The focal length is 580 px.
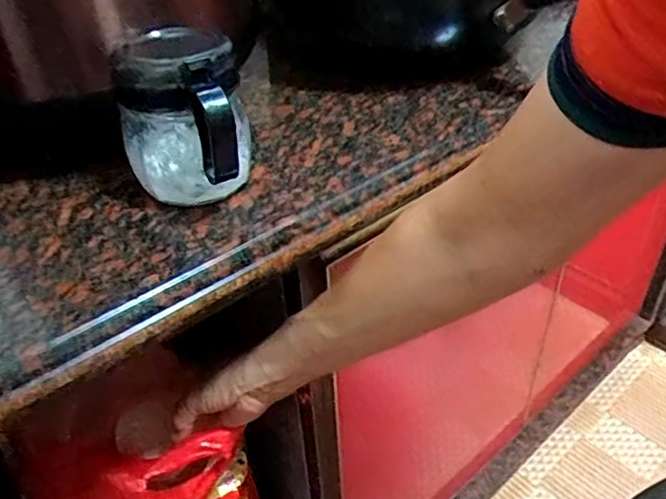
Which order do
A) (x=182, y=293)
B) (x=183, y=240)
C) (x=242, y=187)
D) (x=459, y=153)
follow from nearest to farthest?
1. (x=182, y=293)
2. (x=183, y=240)
3. (x=242, y=187)
4. (x=459, y=153)

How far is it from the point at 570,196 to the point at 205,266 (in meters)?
0.20

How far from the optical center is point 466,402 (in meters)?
1.07

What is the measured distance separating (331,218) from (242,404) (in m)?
0.19

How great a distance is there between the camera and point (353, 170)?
1.418ft

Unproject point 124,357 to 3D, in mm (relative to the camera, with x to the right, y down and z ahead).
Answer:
(-113, 58, 317)

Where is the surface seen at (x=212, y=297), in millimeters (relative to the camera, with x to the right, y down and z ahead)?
(-71, 28, 344)

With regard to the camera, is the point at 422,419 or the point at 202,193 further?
the point at 422,419

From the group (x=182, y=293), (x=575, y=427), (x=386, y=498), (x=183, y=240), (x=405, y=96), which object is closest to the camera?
(x=182, y=293)

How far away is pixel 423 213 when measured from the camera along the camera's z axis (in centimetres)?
35.1

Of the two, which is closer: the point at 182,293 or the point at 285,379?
the point at 182,293

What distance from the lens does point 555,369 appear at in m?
1.14

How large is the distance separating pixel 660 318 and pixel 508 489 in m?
0.52

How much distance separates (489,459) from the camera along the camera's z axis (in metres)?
1.03

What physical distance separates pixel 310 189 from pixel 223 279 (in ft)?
0.34

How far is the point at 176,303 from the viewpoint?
0.33m

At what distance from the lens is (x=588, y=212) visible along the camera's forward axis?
287 millimetres

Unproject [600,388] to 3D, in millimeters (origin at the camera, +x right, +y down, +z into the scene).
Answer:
(559, 291, 1222)

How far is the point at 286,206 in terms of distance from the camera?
0.39 meters

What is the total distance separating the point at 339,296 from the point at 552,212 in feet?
0.54

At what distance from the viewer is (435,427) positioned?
104.3 cm

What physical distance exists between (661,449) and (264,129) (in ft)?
3.36

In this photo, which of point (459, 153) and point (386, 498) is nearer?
point (459, 153)
